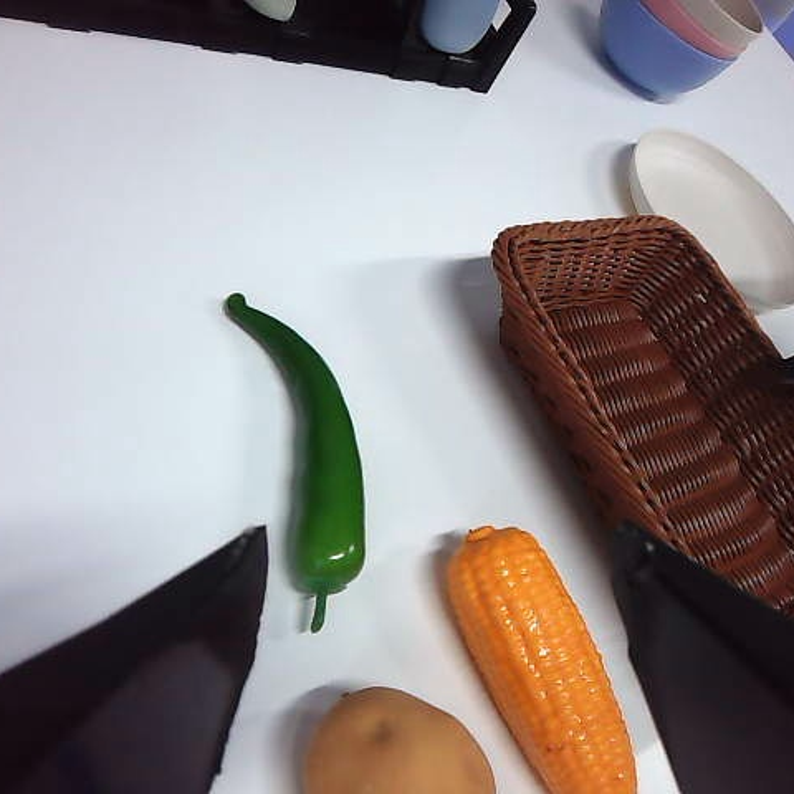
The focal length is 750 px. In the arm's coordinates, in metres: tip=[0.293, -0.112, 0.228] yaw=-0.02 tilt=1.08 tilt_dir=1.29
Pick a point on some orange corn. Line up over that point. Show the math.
Orange corn: pixel (543, 664)
Spot straight below the gripper: (199, 780)
Gap right in the image: about 0.125 m
Gap up in the image: about 0.046 m
Image right, in the arm's axes = (cos(yaw), sin(yaw)) = (cos(-0.02), sin(-0.02)) = (1.000, -0.020)
Image up, in the arm's axes = (-sin(yaw), cos(yaw)) = (0.020, 1.000)
Move = gap right * image right + gap up * image up = 0.125 * (1.000, -0.020) + 0.046 * (0.020, 1.000) = (0.126, 0.043) m
New position = tip + move = (0.293, -0.112) + (0.126, 0.043) = (0.419, -0.069) m
Length of the move = sqrt(0.126^2 + 0.043^2) = 0.133 m
Lined up to begin with (within 0.02 m)? 0.133 >= 0.02, so no
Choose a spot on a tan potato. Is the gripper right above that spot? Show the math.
Tan potato: pixel (397, 746)
Spot straight below the gripper: (199, 780)
Gap right in the image: about 0.055 m
Gap up in the image: about 0.005 m
Image right, in the arm's axes = (cos(yaw), sin(yaw)) = (cos(-0.02), sin(-0.02)) = (1.000, -0.020)
Image up, in the arm's axes = (-sin(yaw), cos(yaw)) = (0.020, 1.000)
Move = gap right * image right + gap up * image up = 0.055 * (1.000, -0.020) + 0.005 * (0.020, 1.000) = (0.055, 0.004) m
New position = tip + move = (0.293, -0.112) + (0.055, 0.004) = (0.348, -0.108) m
Length of the move = sqrt(0.055^2 + 0.004^2) = 0.055 m
Lined up (within 0.02 m)? 0.055 >= 0.02, so no
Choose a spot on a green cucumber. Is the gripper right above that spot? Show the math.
Green cucumber: pixel (331, 465)
Spot straight below the gripper: (199, 780)
Gap right in the image: about 0.028 m
Gap up in the image: about 0.129 m
Image right, in the arm's axes = (cos(yaw), sin(yaw)) = (cos(-0.02), sin(-0.02)) = (1.000, -0.020)
Image up, in the arm's axes = (-sin(yaw), cos(yaw)) = (0.020, 1.000)
Move = gap right * image right + gap up * image up = 0.028 * (1.000, -0.020) + 0.129 * (0.020, 1.000) = (0.031, 0.128) m
New position = tip + move = (0.293, -0.112) + (0.031, 0.128) = (0.324, 0.016) m
Length of the move = sqrt(0.031^2 + 0.128^2) = 0.132 m
Lined up (within 0.02 m)? 0.132 >= 0.02, so no
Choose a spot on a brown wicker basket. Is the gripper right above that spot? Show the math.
Brown wicker basket: pixel (693, 416)
Spot straight below the gripper: (199, 780)
Gap right in the image: about 0.281 m
Gap up in the image: about 0.244 m
Image right, in the arm's axes = (cos(yaw), sin(yaw)) = (cos(-0.02), sin(-0.02)) = (1.000, -0.020)
Image up, in the arm's axes = (-sin(yaw), cos(yaw)) = (0.020, 1.000)
Move = gap right * image right + gap up * image up = 0.281 * (1.000, -0.020) + 0.244 * (0.020, 1.000) = (0.286, 0.238) m
New position = tip + move = (0.293, -0.112) + (0.286, 0.238) = (0.579, 0.126) m
Length of the move = sqrt(0.286^2 + 0.238^2) = 0.372 m
Lined up (within 0.02 m)? 0.372 >= 0.02, so no
